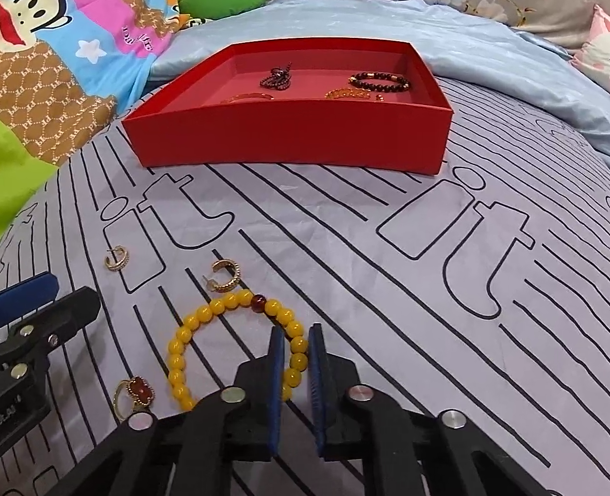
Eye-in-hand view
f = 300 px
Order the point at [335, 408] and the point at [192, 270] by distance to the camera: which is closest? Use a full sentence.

Measured from the camera, the closer of the point at [335, 408] and the point at [192, 270] is the point at [335, 408].

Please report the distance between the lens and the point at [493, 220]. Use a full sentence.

Relative to the camera, the point at [493, 220] sits at a depth of 16.2 cm.

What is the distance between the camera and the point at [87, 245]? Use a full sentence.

The point at [87, 245] is at a depth of 17.7 cm.

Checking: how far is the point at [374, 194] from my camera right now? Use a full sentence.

From the lens, the point at [374, 194] is about 18.1 cm away.

